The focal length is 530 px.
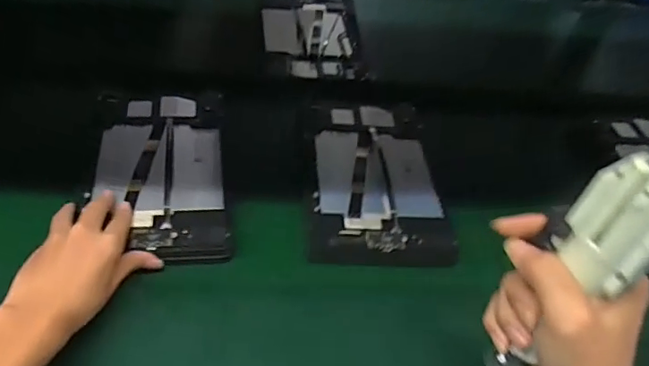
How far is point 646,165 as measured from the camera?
265 mm

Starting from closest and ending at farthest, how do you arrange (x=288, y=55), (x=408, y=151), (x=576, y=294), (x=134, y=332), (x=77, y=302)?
(x=576, y=294), (x=77, y=302), (x=134, y=332), (x=408, y=151), (x=288, y=55)

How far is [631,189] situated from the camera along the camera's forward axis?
270 millimetres

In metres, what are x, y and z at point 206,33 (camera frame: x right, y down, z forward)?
(-0.240, -0.304, 1.066)

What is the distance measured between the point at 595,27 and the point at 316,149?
29.67 inches

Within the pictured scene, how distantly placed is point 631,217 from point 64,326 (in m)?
0.379

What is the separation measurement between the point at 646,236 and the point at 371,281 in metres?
0.274

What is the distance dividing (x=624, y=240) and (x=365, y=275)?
0.268 m

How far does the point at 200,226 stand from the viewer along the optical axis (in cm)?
52.3

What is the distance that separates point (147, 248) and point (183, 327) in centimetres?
8.5

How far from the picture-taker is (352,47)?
0.810 m

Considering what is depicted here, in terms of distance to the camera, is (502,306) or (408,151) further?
(408,151)

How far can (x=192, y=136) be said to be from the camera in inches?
24.03

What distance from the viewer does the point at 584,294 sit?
300 millimetres

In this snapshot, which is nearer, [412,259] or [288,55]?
[412,259]

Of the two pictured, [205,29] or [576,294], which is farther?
[205,29]

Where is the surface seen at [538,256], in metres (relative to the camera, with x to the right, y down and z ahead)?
(0.121, 0.042, 0.308)

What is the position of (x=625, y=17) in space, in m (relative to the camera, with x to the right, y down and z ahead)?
(0.568, -0.314, 1.029)

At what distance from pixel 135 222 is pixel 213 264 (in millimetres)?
87

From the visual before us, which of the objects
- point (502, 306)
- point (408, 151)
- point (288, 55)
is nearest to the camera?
point (502, 306)

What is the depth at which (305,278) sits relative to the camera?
507 mm

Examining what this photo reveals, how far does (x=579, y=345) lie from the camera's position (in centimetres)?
29.2

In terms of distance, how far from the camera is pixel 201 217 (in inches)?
20.87
